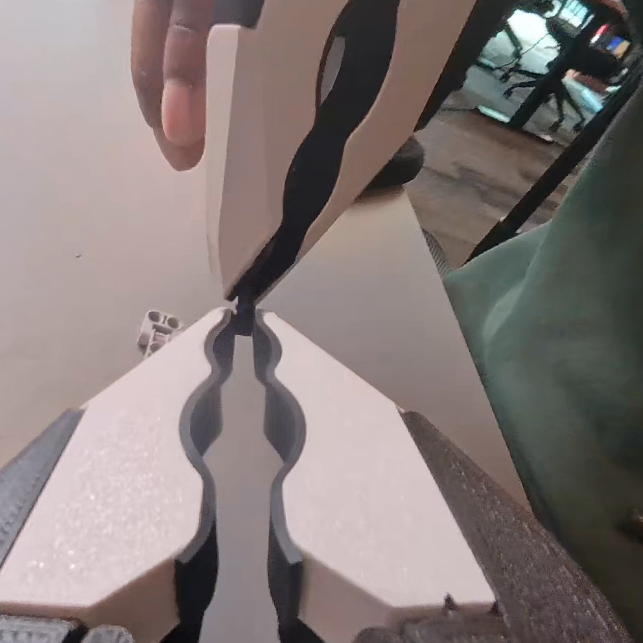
Pixel (306, 272) appears at a camera distance of 28.9 centimeters.
In camera coordinates, pixel (564, 568) has a depth of 7.2 centimeters.
As the crow flies, pixel (511, 105) to pixel (231, 221) is 405.4 centimeters.
Seen from the camera, pixel (511, 105) lies at a depth of 376.8 centimeters.
Given pixel (115, 92) and pixel (57, 522), the farther one from the lens is pixel (115, 92).
Along the camera's viewing axis, pixel (207, 15) is 12.8 centimeters out.
The camera sees pixel (231, 221) at a depth of 13.1 centimeters.
The straight-line distance between pixel (115, 92) and pixel (57, 522) is 31.7 centimeters.
